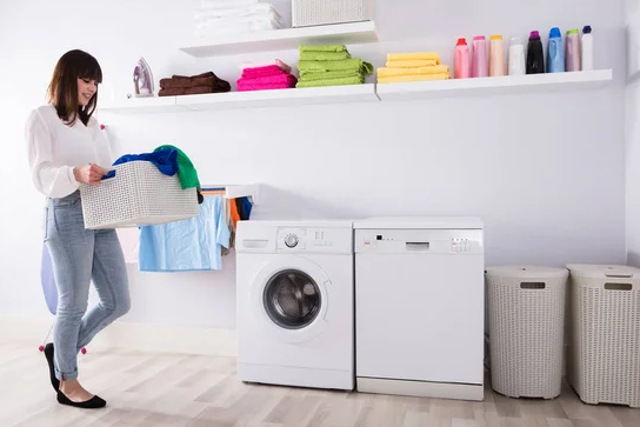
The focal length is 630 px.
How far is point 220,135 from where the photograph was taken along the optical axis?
3.64 meters

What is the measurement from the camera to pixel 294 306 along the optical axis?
304cm

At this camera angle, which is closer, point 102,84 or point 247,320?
point 247,320

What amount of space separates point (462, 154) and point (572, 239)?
68cm

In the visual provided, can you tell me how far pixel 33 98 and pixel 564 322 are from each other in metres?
3.34

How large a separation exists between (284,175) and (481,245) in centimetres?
126

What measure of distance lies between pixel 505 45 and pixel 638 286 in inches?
52.6

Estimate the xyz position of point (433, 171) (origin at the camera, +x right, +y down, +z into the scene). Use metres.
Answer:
(0.59, -0.22, 3.32)

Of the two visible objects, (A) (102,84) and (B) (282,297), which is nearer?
(B) (282,297)

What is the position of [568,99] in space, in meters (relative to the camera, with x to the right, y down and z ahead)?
(1.22, -0.56, 3.14)

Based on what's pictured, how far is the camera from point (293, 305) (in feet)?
9.98

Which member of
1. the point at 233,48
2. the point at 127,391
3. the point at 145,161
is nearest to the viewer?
the point at 145,161

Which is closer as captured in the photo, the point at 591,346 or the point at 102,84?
the point at 591,346

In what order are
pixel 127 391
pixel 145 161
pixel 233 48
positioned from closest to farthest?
pixel 145 161
pixel 127 391
pixel 233 48

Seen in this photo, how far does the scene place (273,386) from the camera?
3.00 m

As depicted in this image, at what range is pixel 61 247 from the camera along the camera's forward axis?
2444 millimetres

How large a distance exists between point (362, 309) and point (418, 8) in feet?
5.28

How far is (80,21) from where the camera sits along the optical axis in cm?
385

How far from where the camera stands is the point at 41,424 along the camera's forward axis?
2466mm

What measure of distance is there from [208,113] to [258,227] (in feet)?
3.24

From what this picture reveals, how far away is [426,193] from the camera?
3.33 m

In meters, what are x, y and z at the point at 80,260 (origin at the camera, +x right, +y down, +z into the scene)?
(-0.95, 0.19, 2.49)

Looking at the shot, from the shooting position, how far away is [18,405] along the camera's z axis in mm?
2704
